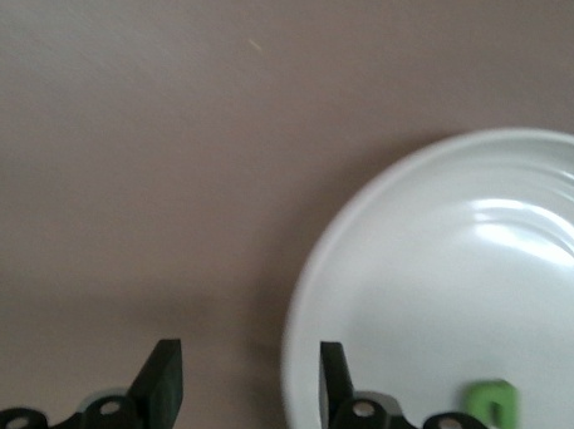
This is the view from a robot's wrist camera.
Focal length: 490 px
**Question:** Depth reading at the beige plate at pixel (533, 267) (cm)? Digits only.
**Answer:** 22.6

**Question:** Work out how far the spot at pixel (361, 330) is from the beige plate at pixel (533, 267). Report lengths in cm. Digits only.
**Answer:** 8.5

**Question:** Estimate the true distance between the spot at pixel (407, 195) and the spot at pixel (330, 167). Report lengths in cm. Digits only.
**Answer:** 3.6

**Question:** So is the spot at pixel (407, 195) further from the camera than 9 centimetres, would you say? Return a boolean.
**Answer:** true

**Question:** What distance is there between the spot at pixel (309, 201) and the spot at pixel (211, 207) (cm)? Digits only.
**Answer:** 4.4

